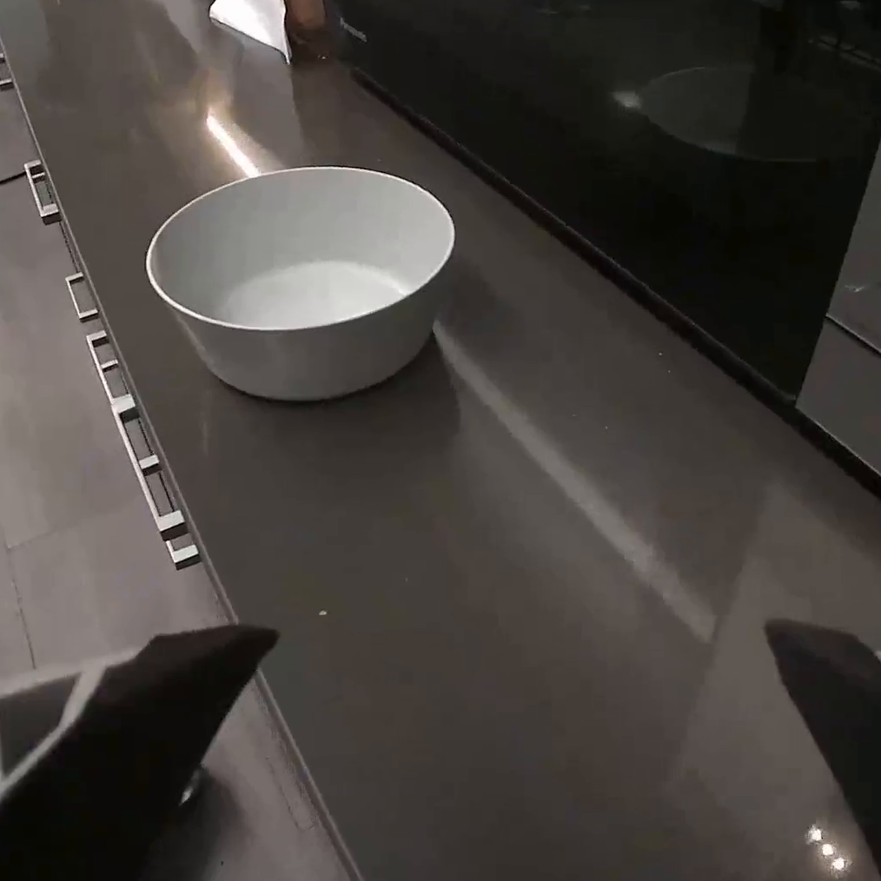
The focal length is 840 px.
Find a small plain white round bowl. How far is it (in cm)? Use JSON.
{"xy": [303, 275], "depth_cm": 38.4}
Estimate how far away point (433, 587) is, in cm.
26.3
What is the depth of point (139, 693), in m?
0.09
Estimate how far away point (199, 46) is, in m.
0.61
